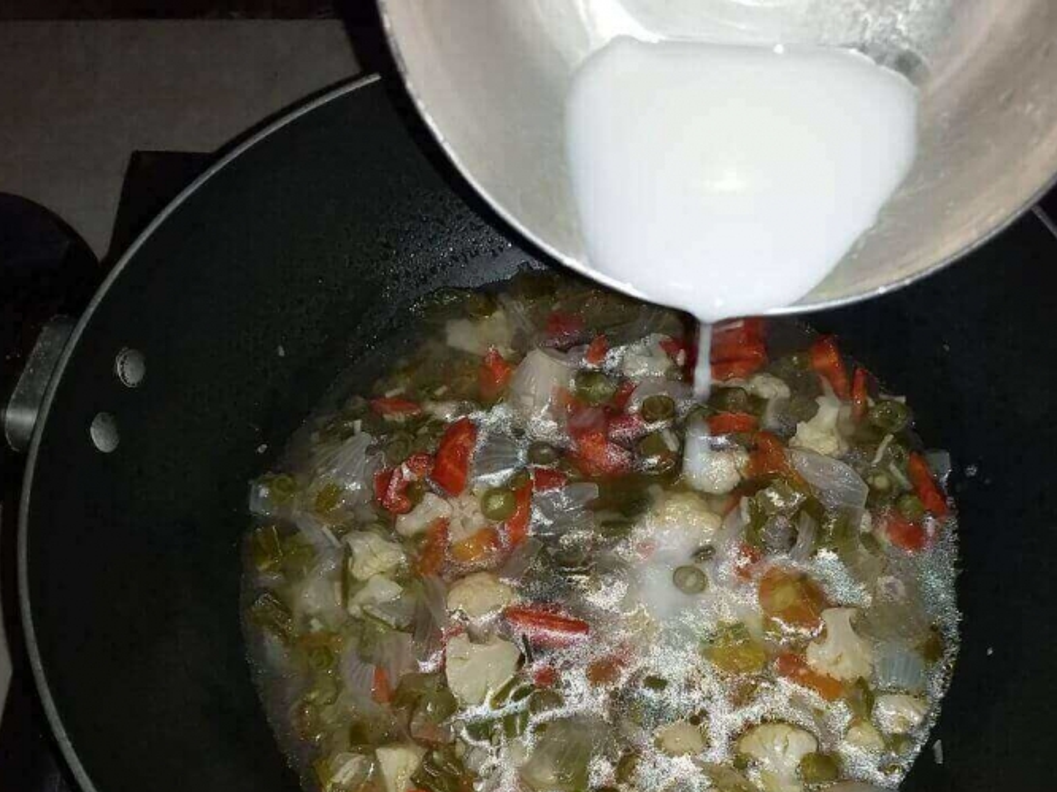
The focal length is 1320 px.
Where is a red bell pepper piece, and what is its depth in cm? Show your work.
Position in the image: (546, 626)
Edges: (505, 616), (586, 635)
Size in the image = sqrt((586 - 505)**2 + (635 - 616)**2) = 83 px
True size ~ 2.2 cm
Distance = focal length * true size / size in the image = 1320 * 2.2 / 83 = 35.0 cm
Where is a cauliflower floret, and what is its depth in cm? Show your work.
Position in the image: (680, 526)
Edges: (637, 537), (716, 515)
Size in the image = sqrt((716 - 637)**2 + (537 - 515)**2) = 82 px
True size ~ 2.3 cm
Distance = focal length * true size / size in the image = 1320 * 2.3 / 82 = 37.0 cm
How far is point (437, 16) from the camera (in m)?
0.249
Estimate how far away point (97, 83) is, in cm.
43.9
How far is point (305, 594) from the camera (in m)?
0.360
